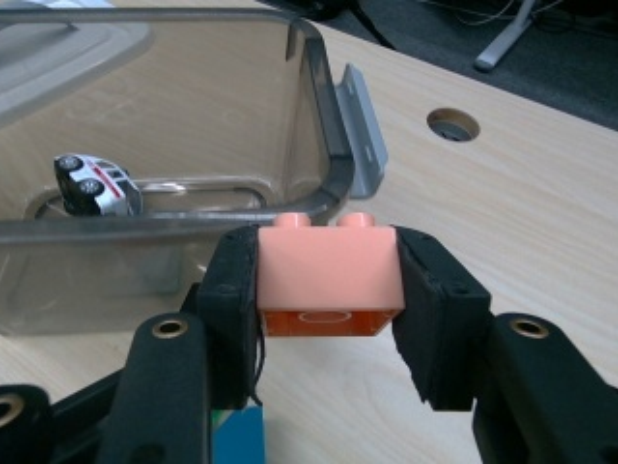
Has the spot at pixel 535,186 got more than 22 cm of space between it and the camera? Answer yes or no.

yes

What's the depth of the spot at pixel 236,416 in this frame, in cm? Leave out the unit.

20.5

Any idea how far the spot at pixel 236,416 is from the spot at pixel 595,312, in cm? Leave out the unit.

25.0

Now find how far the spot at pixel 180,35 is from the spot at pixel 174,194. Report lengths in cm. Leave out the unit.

12.1

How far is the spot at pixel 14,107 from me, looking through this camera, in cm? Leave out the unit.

26.8

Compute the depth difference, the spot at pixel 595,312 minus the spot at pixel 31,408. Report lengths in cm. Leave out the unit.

23.9

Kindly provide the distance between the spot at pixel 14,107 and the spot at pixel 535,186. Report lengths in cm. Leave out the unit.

40.0

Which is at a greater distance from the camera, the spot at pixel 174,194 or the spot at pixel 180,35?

spot at pixel 174,194

